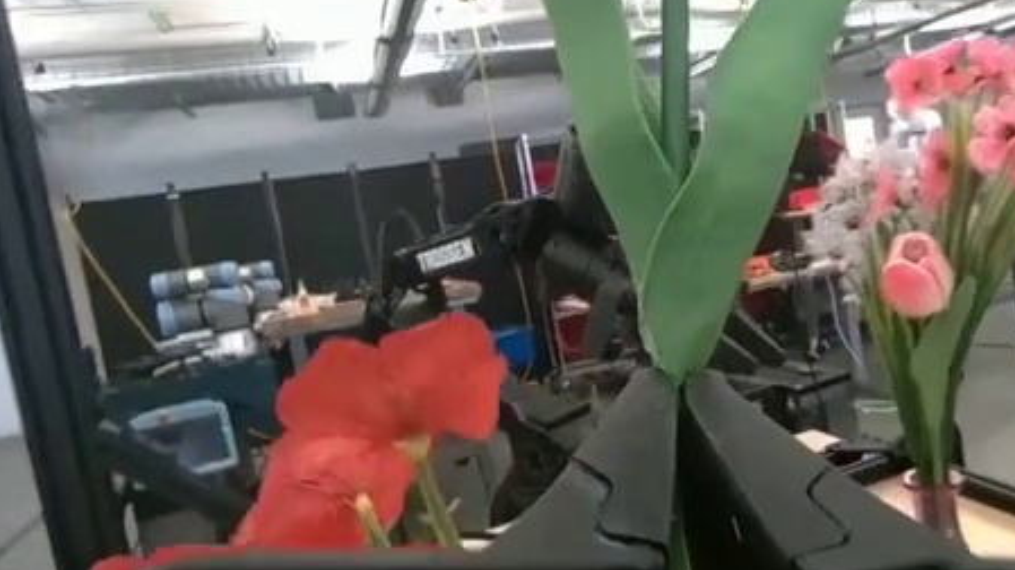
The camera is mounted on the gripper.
Before the grasp: does the tulip located at 916,277 fit within a 6.8 cm grip aperture?
[a] No [b] Yes
[b] Yes
Which has the larger depth value, the tulip located at 916,277 or the pink vase?
[a] the tulip [b] the pink vase
[b] the pink vase
